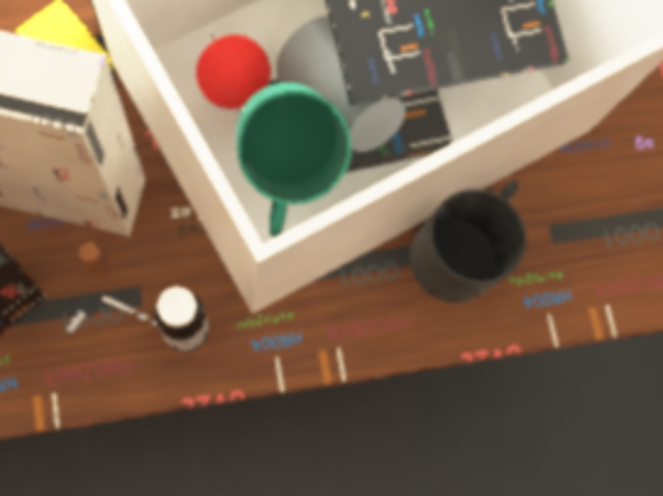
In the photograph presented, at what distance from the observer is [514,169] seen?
90.0 centimetres

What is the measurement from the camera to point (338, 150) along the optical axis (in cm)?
74.5

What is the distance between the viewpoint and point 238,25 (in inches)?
35.99

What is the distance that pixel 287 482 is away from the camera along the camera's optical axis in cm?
144.4

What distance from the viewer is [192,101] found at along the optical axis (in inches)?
34.96

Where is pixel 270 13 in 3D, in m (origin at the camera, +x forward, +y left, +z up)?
(0.921, 0.065, 0.248)

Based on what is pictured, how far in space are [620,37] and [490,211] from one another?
7.48 inches

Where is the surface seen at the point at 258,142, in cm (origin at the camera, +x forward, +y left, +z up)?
(76.6, 6.5, 9.2)

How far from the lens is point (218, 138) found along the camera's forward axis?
881 millimetres

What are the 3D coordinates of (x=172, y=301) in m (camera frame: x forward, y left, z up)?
(0.705, 0.130, -0.044)

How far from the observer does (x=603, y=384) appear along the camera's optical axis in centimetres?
154.1

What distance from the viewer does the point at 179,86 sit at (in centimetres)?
89.1

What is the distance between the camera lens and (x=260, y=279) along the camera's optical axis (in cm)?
70.4
